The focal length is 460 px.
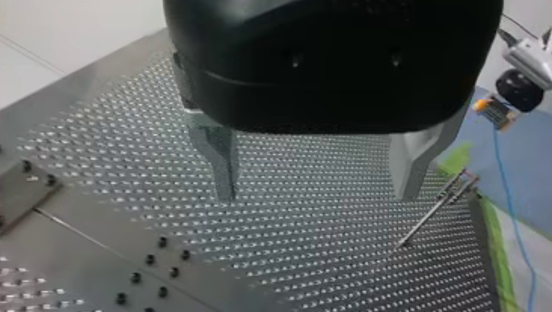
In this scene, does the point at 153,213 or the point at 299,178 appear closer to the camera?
the point at 153,213

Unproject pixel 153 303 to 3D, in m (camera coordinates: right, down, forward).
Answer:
(-0.124, 0.149, 0.458)

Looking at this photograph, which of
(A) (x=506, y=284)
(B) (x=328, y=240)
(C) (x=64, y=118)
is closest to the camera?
(C) (x=64, y=118)

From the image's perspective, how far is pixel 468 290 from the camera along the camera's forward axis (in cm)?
75.7

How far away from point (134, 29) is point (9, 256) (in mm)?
1407

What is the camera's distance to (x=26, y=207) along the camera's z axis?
1.547ft

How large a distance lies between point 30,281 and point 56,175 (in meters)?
0.145

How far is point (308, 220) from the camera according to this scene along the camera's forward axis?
0.692m

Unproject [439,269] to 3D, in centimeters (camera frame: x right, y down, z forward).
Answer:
(27.6, 19.1, 76.7)

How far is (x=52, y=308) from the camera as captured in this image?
16.03 inches

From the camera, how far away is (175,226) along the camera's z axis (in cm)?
55.4

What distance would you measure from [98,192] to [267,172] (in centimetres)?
28.0

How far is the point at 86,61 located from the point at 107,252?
1.514 meters

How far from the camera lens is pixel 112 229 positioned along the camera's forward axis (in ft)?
1.654

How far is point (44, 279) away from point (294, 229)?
1.108 feet

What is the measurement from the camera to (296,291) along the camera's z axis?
0.567 meters

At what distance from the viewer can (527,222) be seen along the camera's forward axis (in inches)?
44.81

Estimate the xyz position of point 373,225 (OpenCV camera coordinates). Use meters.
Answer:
(0.165, 0.117, 0.770)

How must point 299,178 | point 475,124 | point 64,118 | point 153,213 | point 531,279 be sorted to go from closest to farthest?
point 153,213, point 64,118, point 299,178, point 531,279, point 475,124

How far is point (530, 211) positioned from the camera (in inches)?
49.46

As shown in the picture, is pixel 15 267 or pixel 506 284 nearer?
pixel 15 267

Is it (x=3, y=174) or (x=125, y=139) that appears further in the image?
(x=125, y=139)

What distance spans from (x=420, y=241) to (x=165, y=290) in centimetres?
49.6
